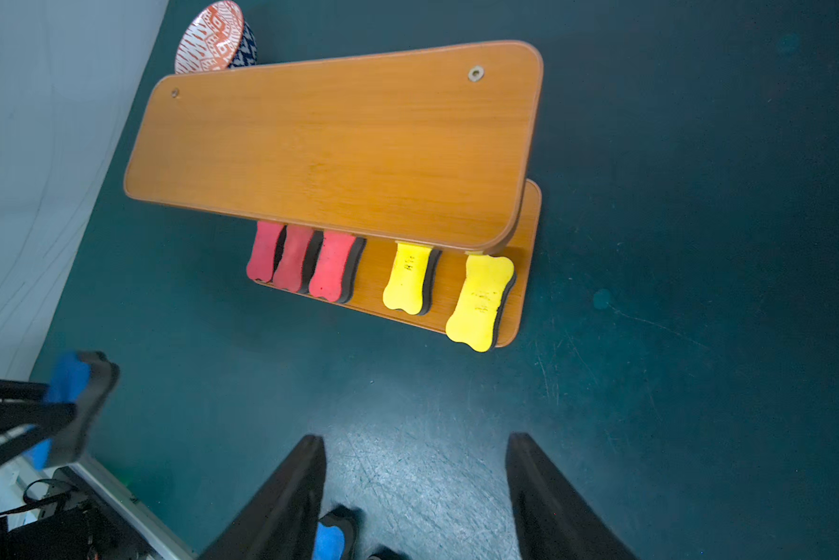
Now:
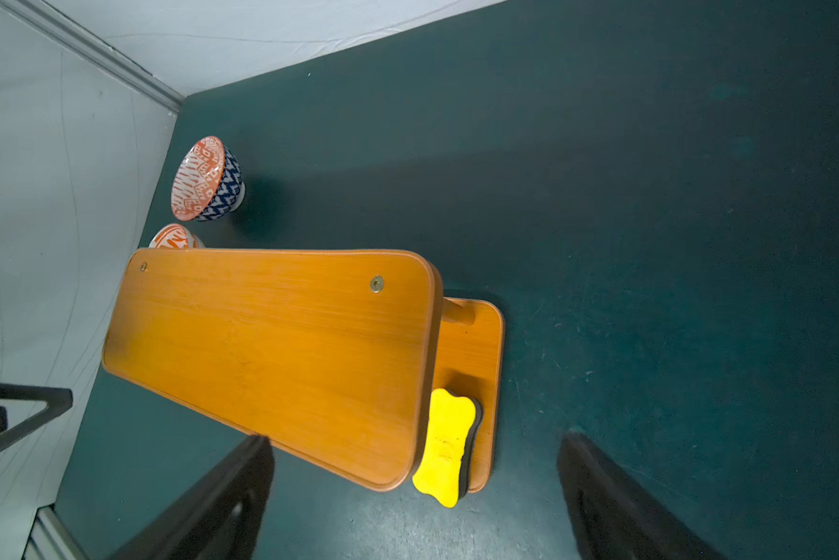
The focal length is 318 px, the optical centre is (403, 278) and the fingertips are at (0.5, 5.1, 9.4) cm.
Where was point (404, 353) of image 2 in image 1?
[506, 131]
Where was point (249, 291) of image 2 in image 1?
[317, 100]
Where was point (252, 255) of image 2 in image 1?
[321, 65]
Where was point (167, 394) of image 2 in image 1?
[216, 209]
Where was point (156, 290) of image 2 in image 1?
[195, 114]
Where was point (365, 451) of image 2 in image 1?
[460, 220]
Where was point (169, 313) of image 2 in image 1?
[213, 133]
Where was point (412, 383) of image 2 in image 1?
[517, 155]
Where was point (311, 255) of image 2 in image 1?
[396, 57]
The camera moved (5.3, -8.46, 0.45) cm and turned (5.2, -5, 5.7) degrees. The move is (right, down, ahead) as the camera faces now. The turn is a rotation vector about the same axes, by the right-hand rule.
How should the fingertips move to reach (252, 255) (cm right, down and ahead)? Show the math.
Same point in image 1: (321, 65)
Lens distortion: small, but non-square pixels can throw off triangulation
Depth: about 20.4 cm
Right of the camera = (x - centre x) * depth / focal length = (252 - 403) * 20.4 / 318 = -9.7 cm
Down from the camera = (y - centre y) * depth / focal length = (255 - 278) * 20.4 / 318 = -1.5 cm
Offset = (right, down, depth) - fingertips = (-9.7, -1.5, 20.4) - (0.5, 5.1, 9.4) = (-10.2, -6.6, 11.0) cm
Would the fingertips close on that exact spot? no
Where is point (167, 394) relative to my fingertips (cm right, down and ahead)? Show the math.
Same point in image 1: (216, 209)
Lens distortion: small, but non-square pixels can throw off triangulation
Depth: about 21.4 cm
Right of the camera: about -15.9 cm
Down from the camera: about 7.3 cm
Offset = (right, down, depth) - fingertips = (-15.9, 7.3, 21.4) - (0.5, 5.1, 9.4) = (-16.4, 2.2, 12.0) cm
Would the fingertips close on that exact spot? no
